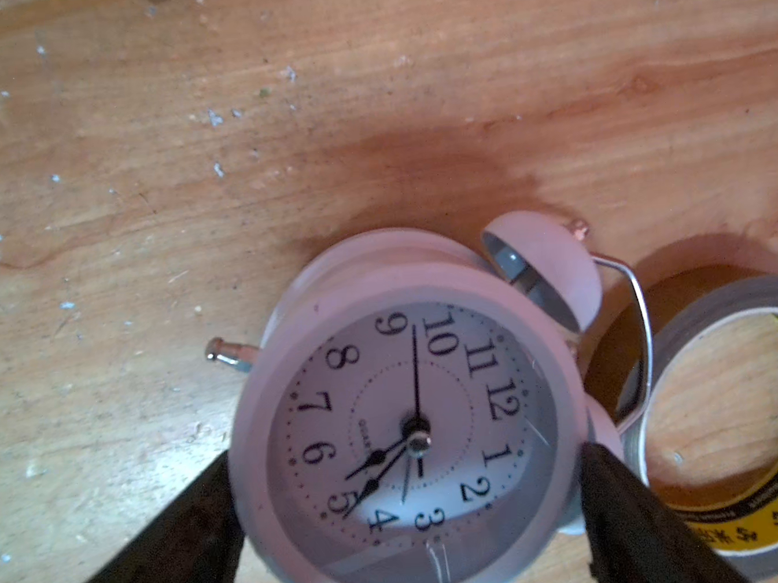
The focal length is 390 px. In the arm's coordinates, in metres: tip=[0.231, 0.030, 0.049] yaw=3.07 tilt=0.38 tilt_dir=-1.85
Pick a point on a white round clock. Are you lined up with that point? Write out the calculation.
White round clock: at (419, 416)
Going straight down, the gripper lands at: (415, 468)
Offset right in the picture ≈ 0.001 m
Offset up in the picture ≈ 0.015 m
Picture right, in the arm's axes = (cos(yaw), sin(yaw)) = (cos(3.07), sin(3.07)) = (-0.997, 0.072)
Picture up, in the arm's axes = (-sin(yaw), cos(yaw)) = (-0.072, -0.997)
Move = offset right · picture right + offset up · picture up = 0.001 · (-0.997, 0.072) + 0.015 · (-0.072, -0.997) = (-0.002, -0.015) m
New position = tip + move = (0.231, 0.030) + (-0.002, -0.015) = (0.229, 0.015) m
Length of the move = √((-0.002)² + (-0.015)²) = 0.015 m
Lined up (within 0.02 m)? 0.015 < 0.02, so yes
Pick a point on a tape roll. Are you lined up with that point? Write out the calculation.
Tape roll: at (777, 524)
Going straight down, the gripper lands at: (415, 468)
Offset right in the picture ≈ 0.136 m
Offset up in the picture ≈ -0.047 m
Picture right, in the arm's axes = (cos(yaw), sin(yaw)) = (cos(3.07), sin(3.07)) = (-0.997, 0.072)
Picture up, in the arm's axes = (-sin(yaw), cos(yaw)) = (-0.072, -0.997)
Move = offset right · picture right + offset up · picture up = 0.136 · (-0.997, 0.072) + (-0.047) · (-0.072, -0.997) = (-0.132, 0.057) m
New position = tip + move = (0.231, 0.030) + (-0.132, 0.057) = (0.099, 0.087) m
Length of the move = √((-0.132)² + 0.057²) = 0.144 m
Lined up (within 0.02 m)? 0.144 ≥ 0.02, so no
